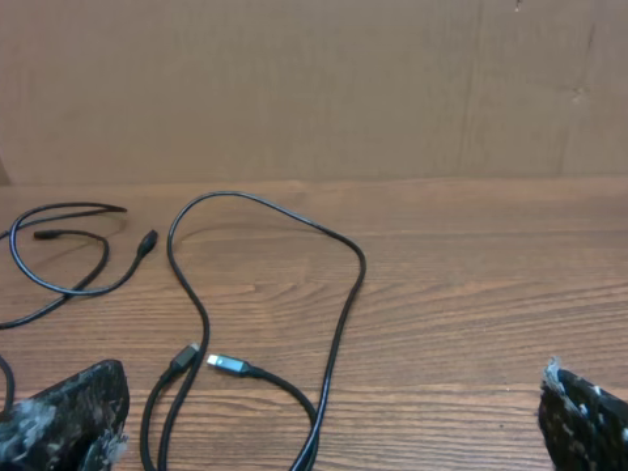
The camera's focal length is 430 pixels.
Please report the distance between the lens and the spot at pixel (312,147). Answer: 60.4 centimeters
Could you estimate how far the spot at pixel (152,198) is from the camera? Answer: 59.8 centimeters
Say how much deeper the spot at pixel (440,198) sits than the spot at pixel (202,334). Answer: 19.4 centimeters
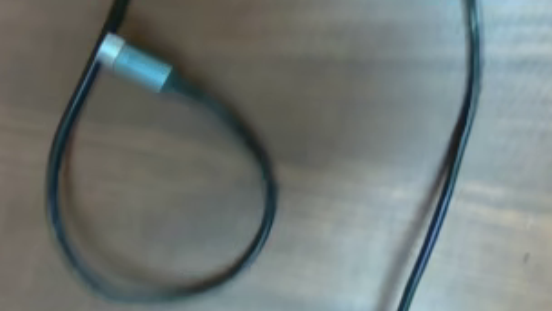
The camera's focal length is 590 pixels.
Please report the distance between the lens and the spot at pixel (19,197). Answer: 29.2 centimeters
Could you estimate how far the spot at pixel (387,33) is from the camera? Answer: 24.7 centimeters
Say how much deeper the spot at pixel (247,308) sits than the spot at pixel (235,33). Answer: 4.1 centimeters
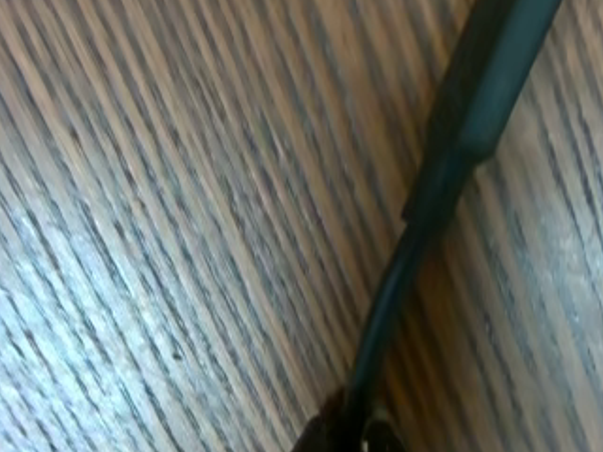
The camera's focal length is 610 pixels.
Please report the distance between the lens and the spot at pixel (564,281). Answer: 8.5 centimeters
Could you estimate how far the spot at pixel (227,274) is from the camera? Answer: 9.0 centimeters
